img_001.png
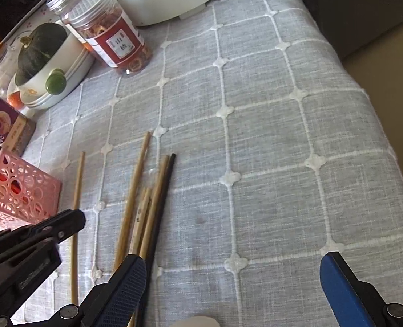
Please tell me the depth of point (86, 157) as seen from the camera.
31.2 centimeters.
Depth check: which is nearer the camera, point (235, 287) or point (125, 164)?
Point (235, 287).
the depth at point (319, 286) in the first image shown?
15.7 centimeters.
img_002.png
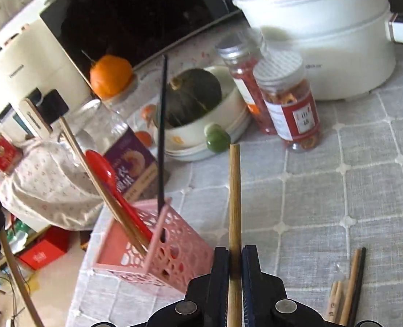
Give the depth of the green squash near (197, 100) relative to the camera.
37.6 centimeters.
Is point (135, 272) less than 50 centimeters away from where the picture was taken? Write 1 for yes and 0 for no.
1
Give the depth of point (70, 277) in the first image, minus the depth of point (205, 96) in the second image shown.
-13.4 centimeters.
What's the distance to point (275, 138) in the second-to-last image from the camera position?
22.2 centimeters.
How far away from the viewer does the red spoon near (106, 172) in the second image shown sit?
26.1 centimeters.
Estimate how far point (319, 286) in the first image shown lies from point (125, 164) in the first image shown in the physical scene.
21.9 centimeters.
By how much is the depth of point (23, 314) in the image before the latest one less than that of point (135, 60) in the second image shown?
29.0 centimeters.
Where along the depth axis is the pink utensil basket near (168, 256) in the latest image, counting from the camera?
22.9 centimeters.
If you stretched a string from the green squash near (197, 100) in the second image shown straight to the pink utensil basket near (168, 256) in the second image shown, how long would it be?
22.9 centimeters.
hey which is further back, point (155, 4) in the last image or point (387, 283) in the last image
Point (155, 4) in the last image.
